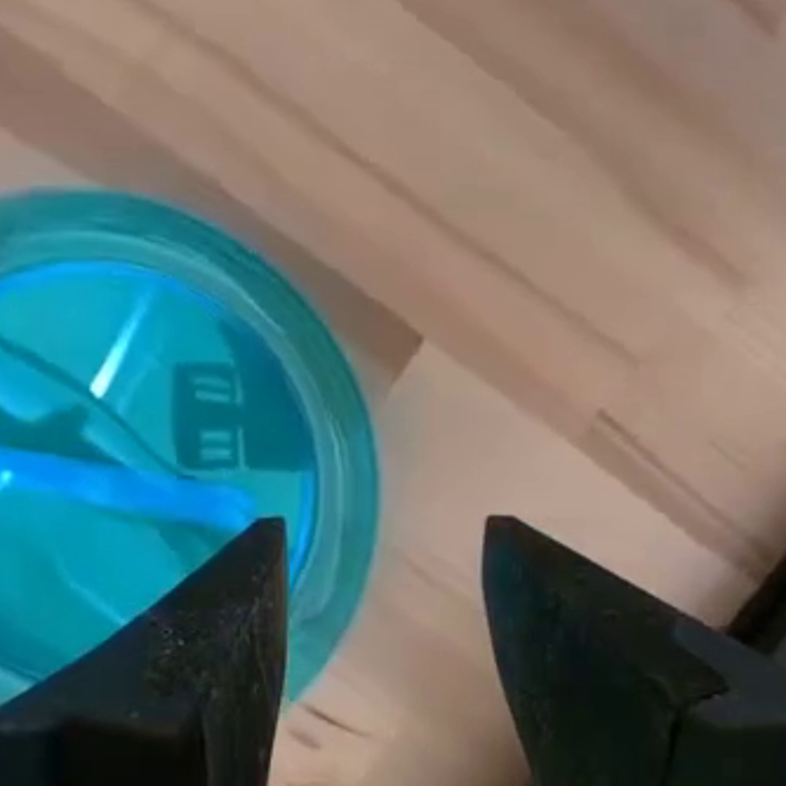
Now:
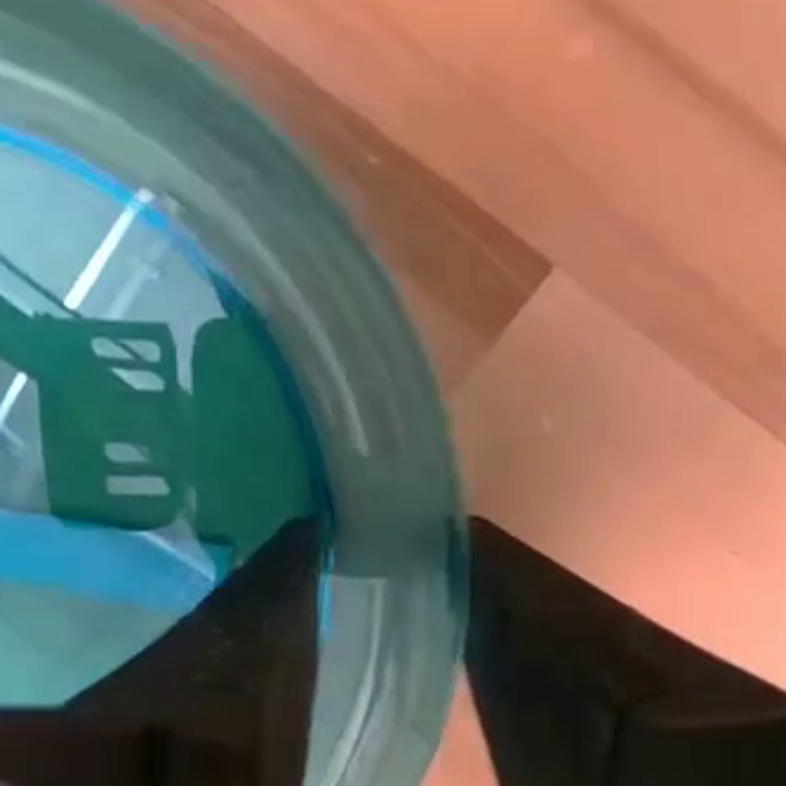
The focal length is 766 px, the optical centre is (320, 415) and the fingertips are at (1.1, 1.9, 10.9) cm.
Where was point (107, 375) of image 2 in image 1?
[196, 394]
